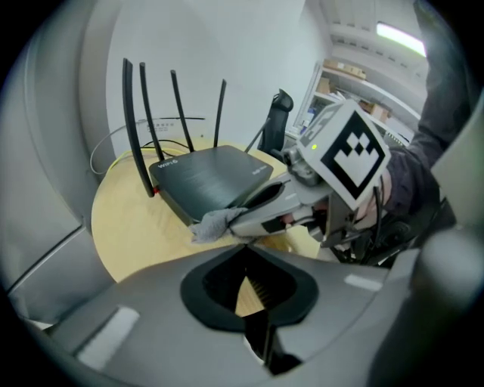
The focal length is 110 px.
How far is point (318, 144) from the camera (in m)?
0.068
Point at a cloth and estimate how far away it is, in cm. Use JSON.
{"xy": [211, 224], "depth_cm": 13.3}
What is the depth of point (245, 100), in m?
0.524
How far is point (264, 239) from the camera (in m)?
0.178
